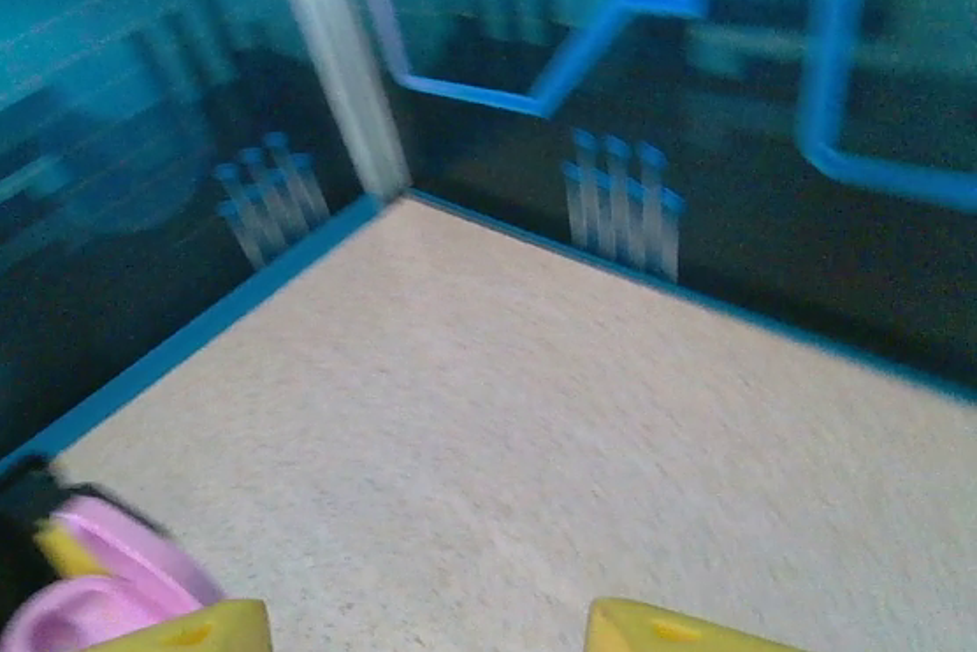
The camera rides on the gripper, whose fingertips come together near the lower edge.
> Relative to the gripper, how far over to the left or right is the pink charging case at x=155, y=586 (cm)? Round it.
Something like 8 centimetres left.
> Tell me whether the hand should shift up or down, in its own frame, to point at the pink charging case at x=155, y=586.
Go down.
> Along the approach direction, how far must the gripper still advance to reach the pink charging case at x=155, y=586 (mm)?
87 millimetres in the pointing direction.
